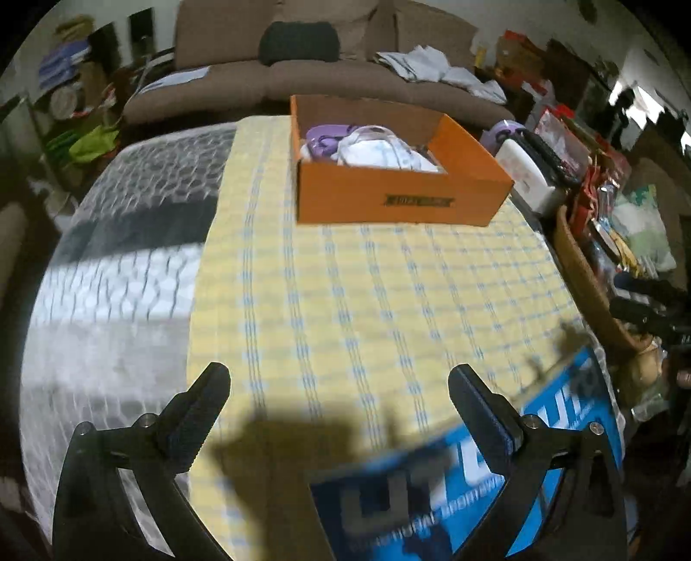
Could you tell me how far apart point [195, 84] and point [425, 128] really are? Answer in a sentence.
The segment joining point [195, 84] and point [425, 128] has a length of 89.7 centimetres.
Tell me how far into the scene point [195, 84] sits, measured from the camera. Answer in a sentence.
The depth of point [195, 84] is 68.9 centimetres.
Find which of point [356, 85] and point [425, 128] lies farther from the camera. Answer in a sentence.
Looking at point [356, 85] and point [425, 128], the one further back is point [356, 85].
